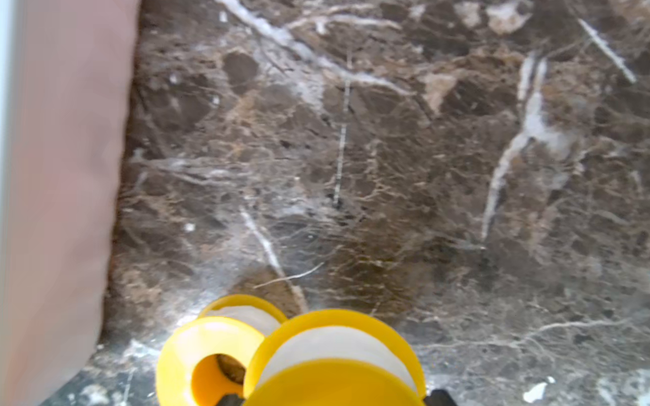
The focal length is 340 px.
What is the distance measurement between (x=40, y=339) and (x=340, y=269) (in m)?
0.117

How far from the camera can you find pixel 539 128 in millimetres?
136

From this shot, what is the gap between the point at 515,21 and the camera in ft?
0.440

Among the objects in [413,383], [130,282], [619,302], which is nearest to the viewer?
[413,383]

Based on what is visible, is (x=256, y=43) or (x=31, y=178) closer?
(x=31, y=178)

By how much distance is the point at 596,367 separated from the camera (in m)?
0.139

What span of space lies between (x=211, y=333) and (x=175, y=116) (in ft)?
0.302

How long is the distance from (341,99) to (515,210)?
8.5 centimetres

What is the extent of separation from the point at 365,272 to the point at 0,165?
128 millimetres

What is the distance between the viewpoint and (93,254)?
0.150 meters

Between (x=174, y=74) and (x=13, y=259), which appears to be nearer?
(x=13, y=259)

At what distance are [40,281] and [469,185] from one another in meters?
0.165

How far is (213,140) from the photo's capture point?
0.517 feet

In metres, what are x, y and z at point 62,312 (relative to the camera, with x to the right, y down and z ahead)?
(-0.104, 0.041, 0.135)

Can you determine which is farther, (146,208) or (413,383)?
(146,208)

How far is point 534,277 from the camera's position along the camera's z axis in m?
0.140

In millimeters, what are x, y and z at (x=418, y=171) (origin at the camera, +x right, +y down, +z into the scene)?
(40, -12, 144)

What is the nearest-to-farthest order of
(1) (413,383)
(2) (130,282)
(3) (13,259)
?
(1) (413,383), (3) (13,259), (2) (130,282)

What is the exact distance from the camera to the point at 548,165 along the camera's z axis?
0.447 ft

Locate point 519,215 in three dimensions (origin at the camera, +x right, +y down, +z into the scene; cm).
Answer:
(8.1, 0.5, 13.9)

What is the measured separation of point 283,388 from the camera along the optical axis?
7.5 centimetres

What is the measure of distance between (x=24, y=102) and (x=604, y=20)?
19.9 cm

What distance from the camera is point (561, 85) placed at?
0.437 ft
